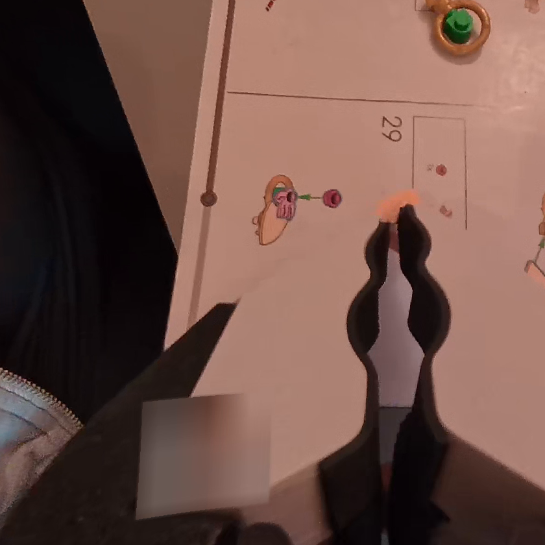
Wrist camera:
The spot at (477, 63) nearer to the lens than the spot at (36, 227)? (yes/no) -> Yes
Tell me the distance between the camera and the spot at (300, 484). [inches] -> ~2.6 inches
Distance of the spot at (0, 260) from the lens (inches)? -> ~10.7 inches
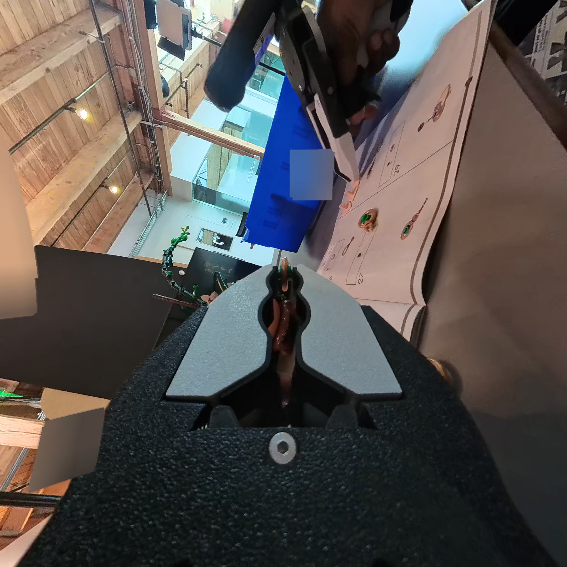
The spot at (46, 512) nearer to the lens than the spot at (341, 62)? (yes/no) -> No
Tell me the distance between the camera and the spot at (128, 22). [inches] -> ~121.4 inches
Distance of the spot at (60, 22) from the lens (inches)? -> ~104.8 inches
